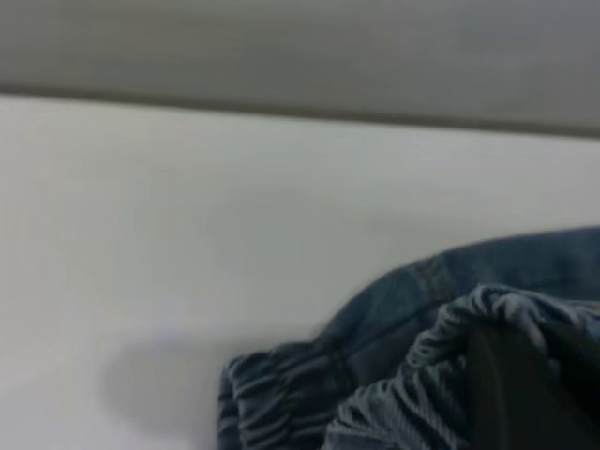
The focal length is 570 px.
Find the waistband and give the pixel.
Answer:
(394, 403)

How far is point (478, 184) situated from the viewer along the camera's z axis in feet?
0.921

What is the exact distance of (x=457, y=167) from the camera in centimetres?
28.2

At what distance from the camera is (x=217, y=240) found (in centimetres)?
24.7

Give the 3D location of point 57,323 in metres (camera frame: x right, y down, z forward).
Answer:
(-0.096, 0.035, 0.223)

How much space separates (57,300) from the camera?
226 mm

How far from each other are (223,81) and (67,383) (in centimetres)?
17.6

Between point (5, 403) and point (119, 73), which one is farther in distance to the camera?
point (119, 73)

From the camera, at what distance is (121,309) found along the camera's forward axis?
0.753 feet

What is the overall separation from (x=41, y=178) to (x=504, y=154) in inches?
8.52

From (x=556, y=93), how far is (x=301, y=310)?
21.1cm

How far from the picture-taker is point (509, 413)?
8.8 centimetres

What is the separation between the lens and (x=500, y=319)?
121 mm

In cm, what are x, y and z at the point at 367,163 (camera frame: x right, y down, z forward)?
(2.9, -3.3, 27.4)

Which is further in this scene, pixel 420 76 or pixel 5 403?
pixel 420 76

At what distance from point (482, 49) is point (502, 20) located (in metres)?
0.018

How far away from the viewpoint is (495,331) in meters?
0.117
